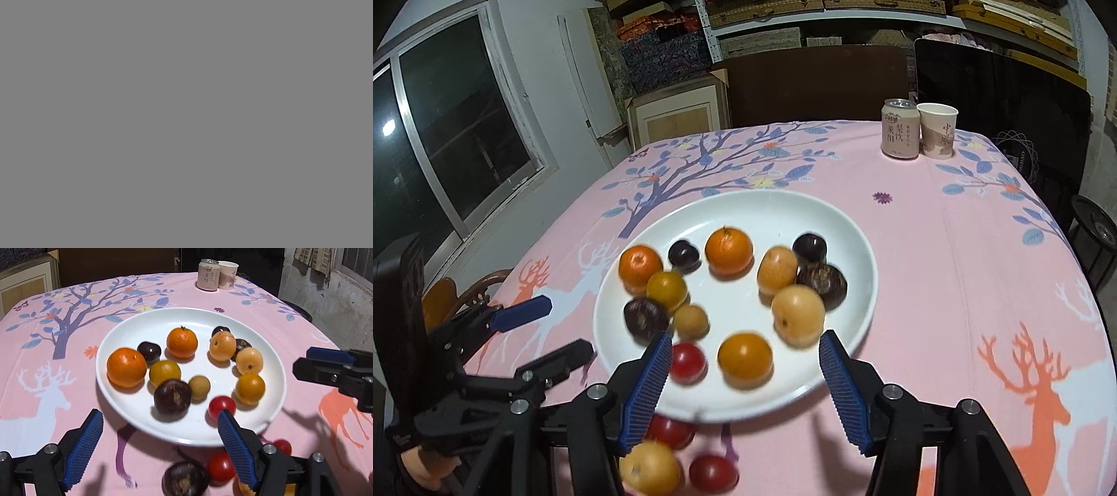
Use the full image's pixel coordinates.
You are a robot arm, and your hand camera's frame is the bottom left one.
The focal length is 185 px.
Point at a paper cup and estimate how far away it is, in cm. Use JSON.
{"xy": [228, 274], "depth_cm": 48.9}
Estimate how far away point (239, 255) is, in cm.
115.3
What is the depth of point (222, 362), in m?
0.27
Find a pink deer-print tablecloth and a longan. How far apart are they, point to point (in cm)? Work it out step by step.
Pink deer-print tablecloth: at (12, 395), depth ~ 20.6 cm
Longan: at (199, 387), depth ~ 20.1 cm
Gap across the image ~ 26.1 cm
Depth gap = 20.6 - 20.1 = 0.5 cm
Total distance = sqrt(gap across the image**2 + depth gap**2) = sqrt(26.1**2 + 0.5**2) = 26.1 cm
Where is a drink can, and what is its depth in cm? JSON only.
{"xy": [208, 275], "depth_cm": 47.3}
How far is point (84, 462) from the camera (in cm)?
8.1
